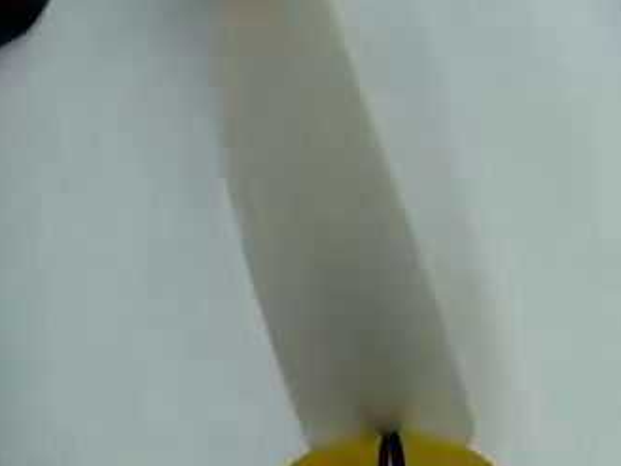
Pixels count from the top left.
Camera-to-long cream case located at [332, 250] range, in centimetres? Number only.
=> 15.7
What distance is there between the long cream case located at [332, 250] and the spot at [248, 148], in centimetres? Number only.
=> 5.9
Is it the spot at [281, 171] or the spot at [72, 74] that's farther from the camera?
=> spot at [72, 74]
From this vantage point, how far off is the spot at [451, 4], in centimetres? Number only.
=> 16.9
